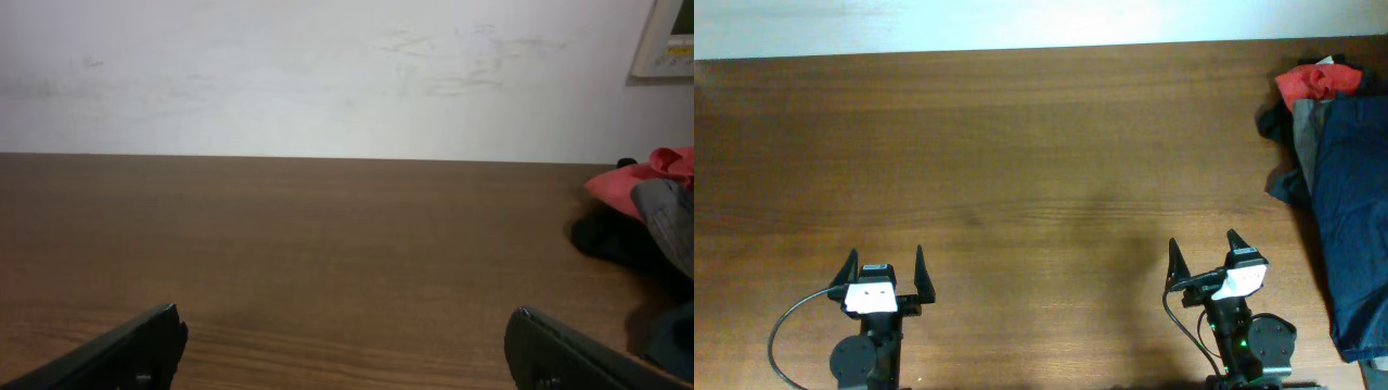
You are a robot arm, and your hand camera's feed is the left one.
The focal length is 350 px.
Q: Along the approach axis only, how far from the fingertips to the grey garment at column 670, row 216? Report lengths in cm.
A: 22.6 cm
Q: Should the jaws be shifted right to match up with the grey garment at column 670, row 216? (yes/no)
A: yes
